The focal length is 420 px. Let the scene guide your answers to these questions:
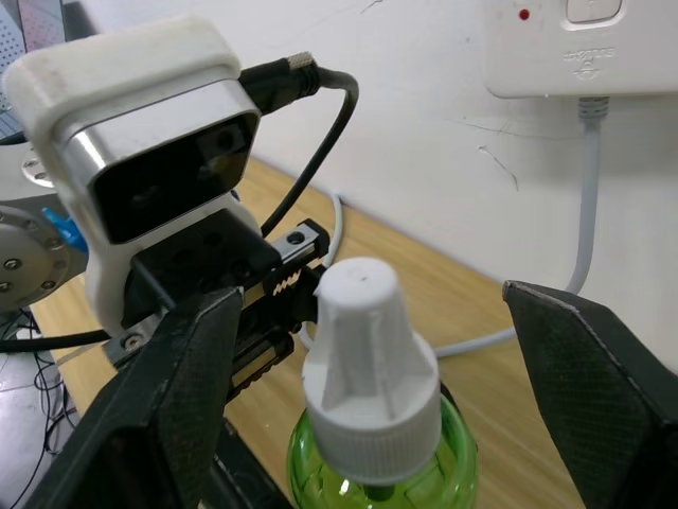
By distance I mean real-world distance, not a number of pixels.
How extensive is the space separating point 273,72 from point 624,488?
126mm

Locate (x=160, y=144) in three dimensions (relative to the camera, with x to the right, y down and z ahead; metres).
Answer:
(-0.039, -0.024, 0.089)

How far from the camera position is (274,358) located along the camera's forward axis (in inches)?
6.09

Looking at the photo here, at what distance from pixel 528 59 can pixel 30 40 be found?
1.073 metres

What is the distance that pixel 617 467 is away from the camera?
0.064m

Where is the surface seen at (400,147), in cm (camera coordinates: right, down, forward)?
(4.7, -8.6, 32.9)

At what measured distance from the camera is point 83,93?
0.273 ft

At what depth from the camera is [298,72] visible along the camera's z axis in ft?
0.429

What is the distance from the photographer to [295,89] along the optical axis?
0.432ft

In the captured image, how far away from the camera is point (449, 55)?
0.815 feet

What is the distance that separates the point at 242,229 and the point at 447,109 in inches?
7.55

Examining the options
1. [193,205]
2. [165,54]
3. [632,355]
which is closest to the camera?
[632,355]

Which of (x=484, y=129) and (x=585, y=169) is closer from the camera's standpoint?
(x=585, y=169)

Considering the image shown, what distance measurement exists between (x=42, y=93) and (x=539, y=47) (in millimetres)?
179

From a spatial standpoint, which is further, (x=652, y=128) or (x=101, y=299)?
(x=652, y=128)

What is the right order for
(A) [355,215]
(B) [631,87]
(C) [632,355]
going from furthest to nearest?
(A) [355,215], (B) [631,87], (C) [632,355]

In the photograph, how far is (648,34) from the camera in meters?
0.149

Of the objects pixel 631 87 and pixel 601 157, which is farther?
pixel 601 157

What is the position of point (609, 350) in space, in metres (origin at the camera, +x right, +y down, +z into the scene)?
(0.044, 0.015, 0.067)

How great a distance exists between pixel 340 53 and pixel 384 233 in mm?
163

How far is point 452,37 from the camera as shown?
241mm

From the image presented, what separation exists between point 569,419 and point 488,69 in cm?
16.5

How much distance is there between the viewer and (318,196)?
0.459 m
